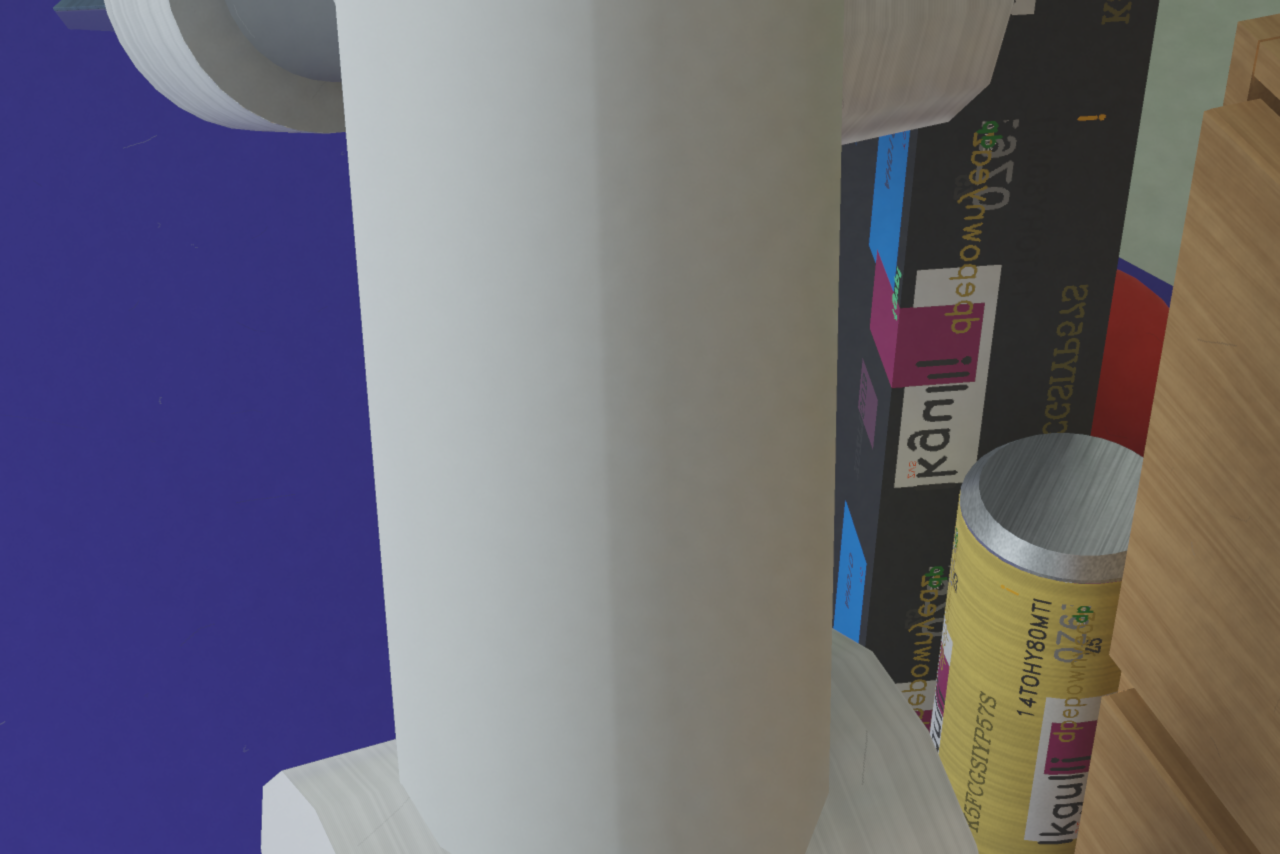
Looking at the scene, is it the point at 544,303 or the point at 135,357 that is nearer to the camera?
the point at 544,303

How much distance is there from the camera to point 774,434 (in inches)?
16.95

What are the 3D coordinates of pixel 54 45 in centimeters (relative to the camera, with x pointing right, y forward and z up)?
(-21.9, 107.4, 14.3)

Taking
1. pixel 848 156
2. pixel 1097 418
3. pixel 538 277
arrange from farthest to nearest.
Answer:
1. pixel 1097 418
2. pixel 848 156
3. pixel 538 277

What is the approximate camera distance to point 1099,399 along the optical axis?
2.764 ft

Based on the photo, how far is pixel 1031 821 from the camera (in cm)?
70.3

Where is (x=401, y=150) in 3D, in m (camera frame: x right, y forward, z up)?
(-0.034, 0.405, 0.039)

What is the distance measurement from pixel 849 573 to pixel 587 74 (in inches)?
15.47

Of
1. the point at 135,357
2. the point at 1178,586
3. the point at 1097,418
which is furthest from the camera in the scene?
the point at 135,357

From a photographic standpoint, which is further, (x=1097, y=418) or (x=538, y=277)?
(x=1097, y=418)

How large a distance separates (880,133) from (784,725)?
0.506 ft

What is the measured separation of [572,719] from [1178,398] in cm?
16.1

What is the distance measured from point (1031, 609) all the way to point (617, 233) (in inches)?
11.32

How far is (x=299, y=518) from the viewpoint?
2.836 feet

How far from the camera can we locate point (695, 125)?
394 millimetres

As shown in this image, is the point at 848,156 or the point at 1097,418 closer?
the point at 848,156

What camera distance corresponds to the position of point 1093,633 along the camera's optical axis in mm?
665

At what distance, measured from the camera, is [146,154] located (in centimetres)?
101.8

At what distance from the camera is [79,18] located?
2.645 ft

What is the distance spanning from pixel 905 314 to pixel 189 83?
7.01 inches

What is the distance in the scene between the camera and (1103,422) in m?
0.845

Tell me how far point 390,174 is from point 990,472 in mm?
297

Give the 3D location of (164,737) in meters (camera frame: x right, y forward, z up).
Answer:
(-0.131, 0.790, -0.085)
